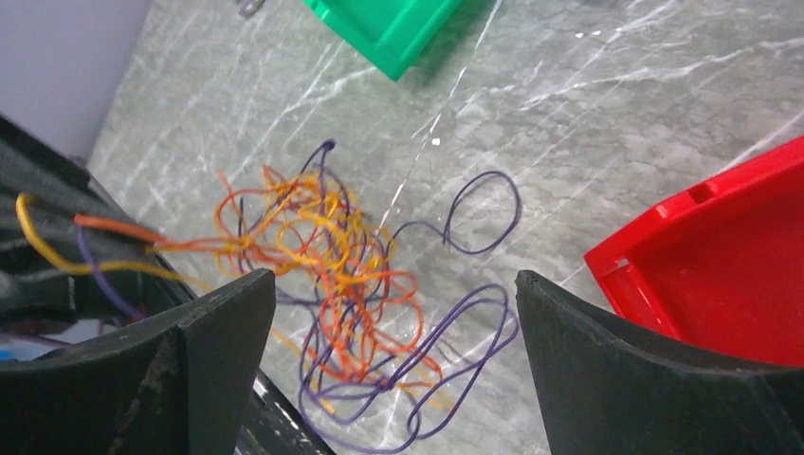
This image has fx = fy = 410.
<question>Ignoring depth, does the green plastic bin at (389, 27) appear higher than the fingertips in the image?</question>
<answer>Yes.</answer>
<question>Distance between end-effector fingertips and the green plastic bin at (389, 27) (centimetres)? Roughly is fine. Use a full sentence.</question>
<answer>The gap from the gripper tips to the green plastic bin is around 22cm.</answer>
